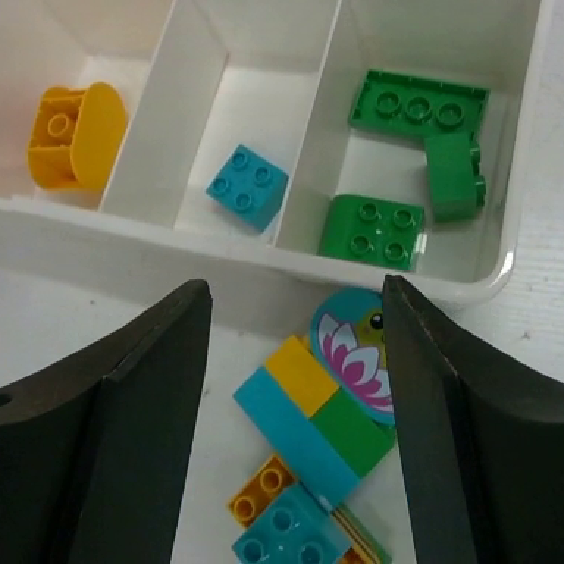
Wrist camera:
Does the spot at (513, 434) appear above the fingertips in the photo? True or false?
false
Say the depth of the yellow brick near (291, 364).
251 mm
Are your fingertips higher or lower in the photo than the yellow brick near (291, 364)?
higher
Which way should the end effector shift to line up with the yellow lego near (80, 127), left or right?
left
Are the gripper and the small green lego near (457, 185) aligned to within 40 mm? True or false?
false
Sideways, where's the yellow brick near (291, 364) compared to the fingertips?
left: 5 mm
